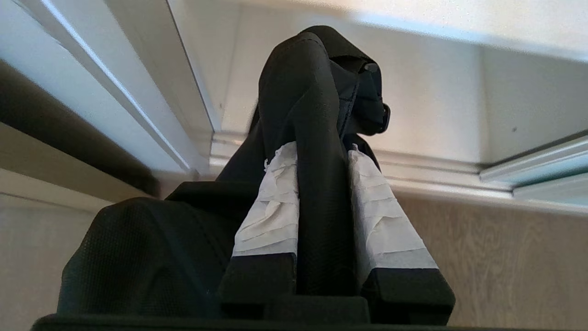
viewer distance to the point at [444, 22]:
37 centimetres
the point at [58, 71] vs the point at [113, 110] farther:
the point at [113, 110]
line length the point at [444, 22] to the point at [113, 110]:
45 centimetres
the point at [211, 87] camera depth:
62 centimetres
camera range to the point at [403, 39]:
91 centimetres
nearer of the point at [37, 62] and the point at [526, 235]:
the point at [37, 62]
